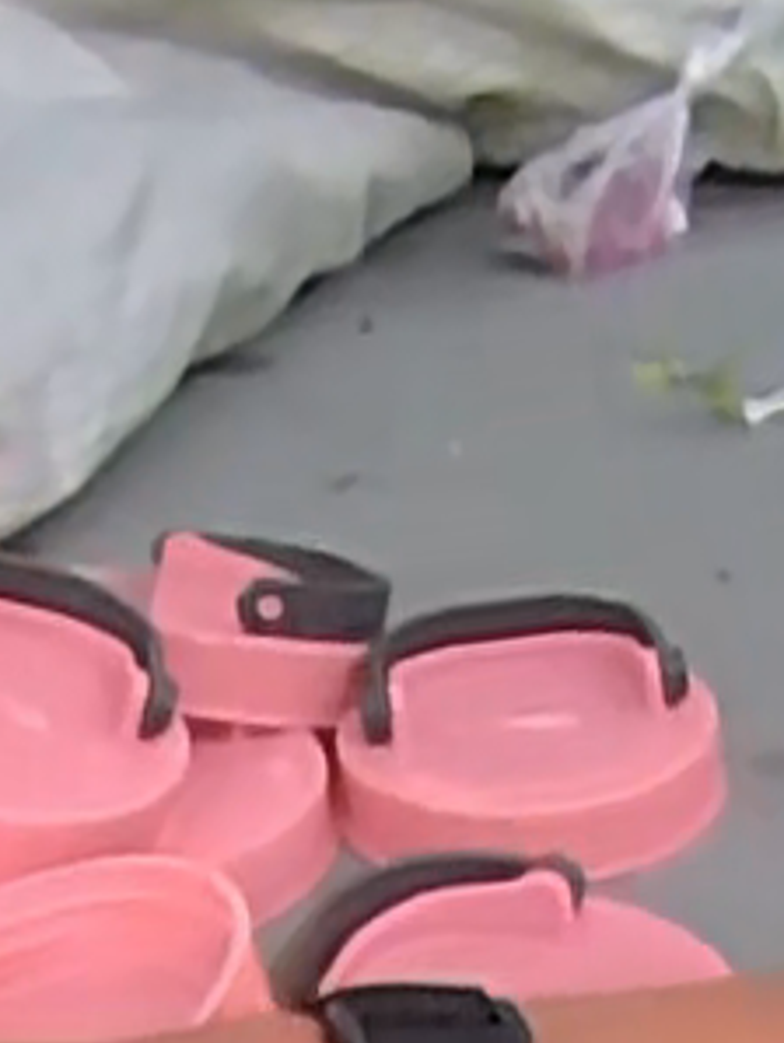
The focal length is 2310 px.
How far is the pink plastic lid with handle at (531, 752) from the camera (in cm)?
58.3
